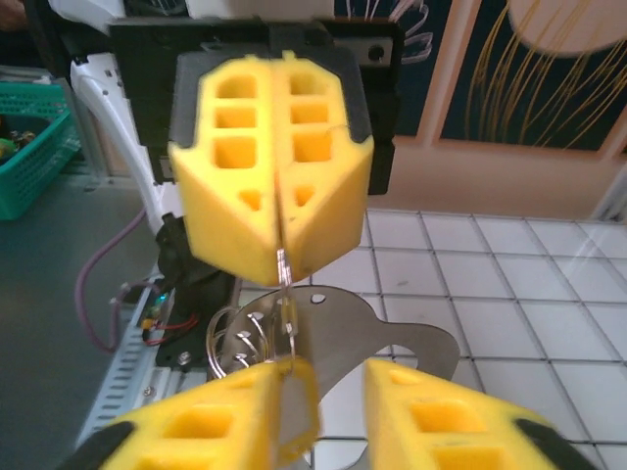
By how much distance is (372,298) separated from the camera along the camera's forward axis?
54.4 centimetres

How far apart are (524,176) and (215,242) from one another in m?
0.794

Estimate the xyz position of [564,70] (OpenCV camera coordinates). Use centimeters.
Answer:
(41.4, -27.6, 63.0)

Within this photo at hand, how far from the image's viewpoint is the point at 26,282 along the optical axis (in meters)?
0.515

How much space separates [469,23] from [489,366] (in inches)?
19.68

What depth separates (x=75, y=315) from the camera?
481mm

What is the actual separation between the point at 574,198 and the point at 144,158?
80.6 cm

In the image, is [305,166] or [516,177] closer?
[305,166]

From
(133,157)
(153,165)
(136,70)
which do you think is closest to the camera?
(136,70)

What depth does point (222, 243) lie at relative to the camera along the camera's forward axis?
95mm

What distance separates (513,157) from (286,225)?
0.764 meters

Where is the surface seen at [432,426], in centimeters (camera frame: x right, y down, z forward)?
(2.2, 3.5, 7.2)

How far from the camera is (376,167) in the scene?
0.159 metres

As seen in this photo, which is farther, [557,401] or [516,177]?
[516,177]

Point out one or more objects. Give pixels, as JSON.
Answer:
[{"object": "flat silvery plate", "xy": [391, 340]}, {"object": "keyring", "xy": [285, 292]}]

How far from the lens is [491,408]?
0.217 ft

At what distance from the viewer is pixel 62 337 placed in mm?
457

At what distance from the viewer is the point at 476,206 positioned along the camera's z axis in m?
0.781
